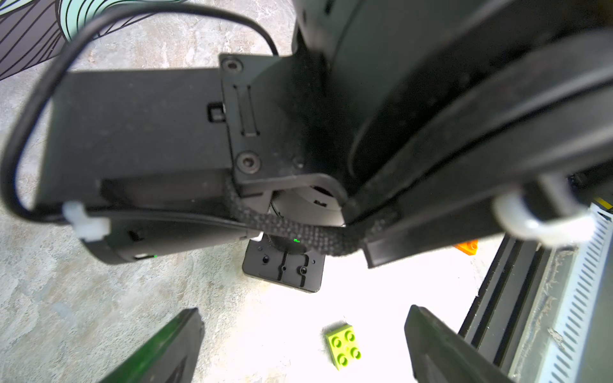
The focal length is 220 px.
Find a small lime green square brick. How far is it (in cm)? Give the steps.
Position in the image: (343, 346)
Opposite edges: (330, 351), (357, 342)
Span in pixels = sqrt((357 - 330)**2 + (351 - 342)**2) = 28 px
True span ~ 3.2 cm
Distance = focal length * true span / span in pixels = 220 * 3.2 / 28 = 25.1 cm
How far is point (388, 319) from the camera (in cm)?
26.4
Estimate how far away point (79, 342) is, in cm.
22.8
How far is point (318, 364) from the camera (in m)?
0.243
